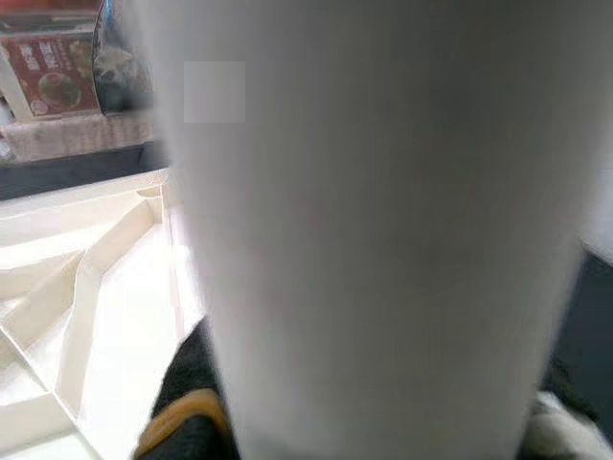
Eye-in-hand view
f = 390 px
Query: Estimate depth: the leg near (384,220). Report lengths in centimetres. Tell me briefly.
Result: The leg near (384,220) lies at roughly 4.4 centimetres from the camera.
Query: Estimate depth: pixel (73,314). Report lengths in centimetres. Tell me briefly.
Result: Pixel (73,314) lies at roughly 29.3 centimetres from the camera.
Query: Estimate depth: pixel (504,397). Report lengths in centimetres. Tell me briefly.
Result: Pixel (504,397) lies at roughly 5.8 centimetres from the camera.
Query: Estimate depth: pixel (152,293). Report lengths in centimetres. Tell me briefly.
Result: Pixel (152,293) lies at roughly 32.6 centimetres from the camera.
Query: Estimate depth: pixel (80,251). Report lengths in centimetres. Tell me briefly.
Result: Pixel (80,251) lies at roughly 35.0 centimetres from the camera.
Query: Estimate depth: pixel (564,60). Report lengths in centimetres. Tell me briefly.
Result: Pixel (564,60) lies at roughly 3.8 centimetres from the camera.
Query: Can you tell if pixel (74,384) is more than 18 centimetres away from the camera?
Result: yes
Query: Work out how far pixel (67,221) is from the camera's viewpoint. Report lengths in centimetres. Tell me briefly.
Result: Pixel (67,221) is at a depth of 42.1 centimetres.
